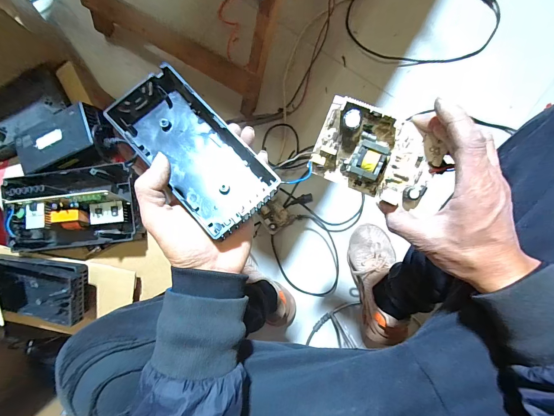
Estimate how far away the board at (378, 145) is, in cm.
29.8
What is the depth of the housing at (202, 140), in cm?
29.4
